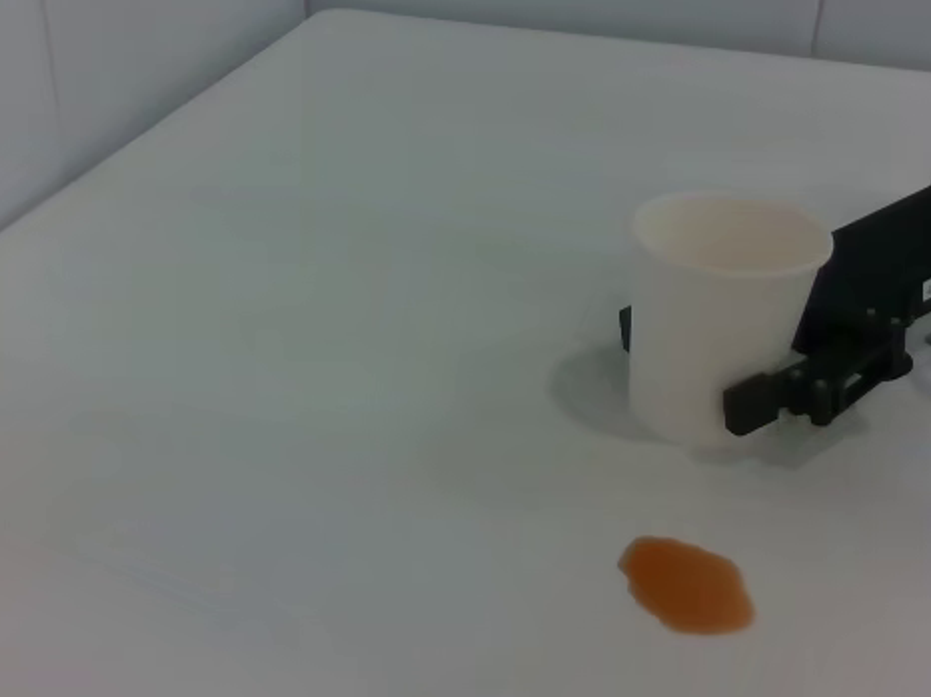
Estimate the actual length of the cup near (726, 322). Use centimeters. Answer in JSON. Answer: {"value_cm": 9.4}
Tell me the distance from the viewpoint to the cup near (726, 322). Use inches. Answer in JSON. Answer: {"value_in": 16.7}
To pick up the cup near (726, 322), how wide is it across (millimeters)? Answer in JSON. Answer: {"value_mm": 58}
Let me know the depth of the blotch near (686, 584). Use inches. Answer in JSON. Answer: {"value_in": 15.7}
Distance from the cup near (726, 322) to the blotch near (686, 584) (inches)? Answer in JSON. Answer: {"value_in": 3.6}
